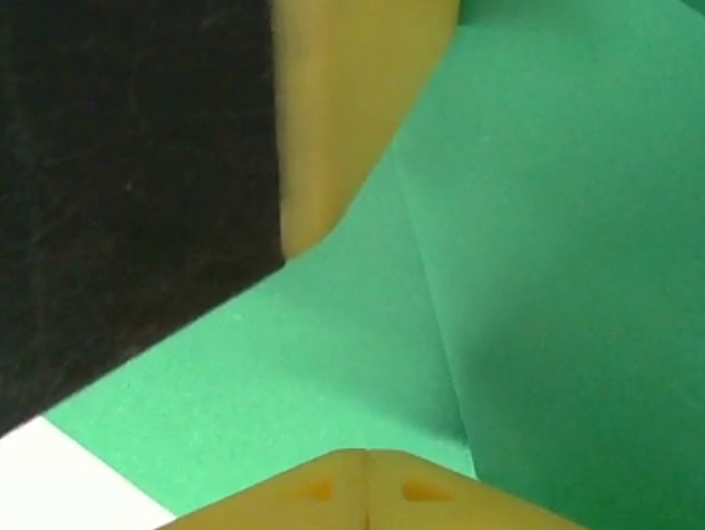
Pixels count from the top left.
Query: Point <120, 34> or point <435, 267>, farther from camera? Format: JSON
Result: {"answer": "point <435, 267>"}
Query: What is the depth value of point <472, 365>? Measure in mm. Format: JSON
Result: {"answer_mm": 103}
Query: 100 mm — is point <245, 160> closer than that to the camera? Format: JSON
Result: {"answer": true}
Query: Determine the distance from point <120, 34> to point <371, 315>. Measure in mm. Format: JSON
Result: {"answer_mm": 69}
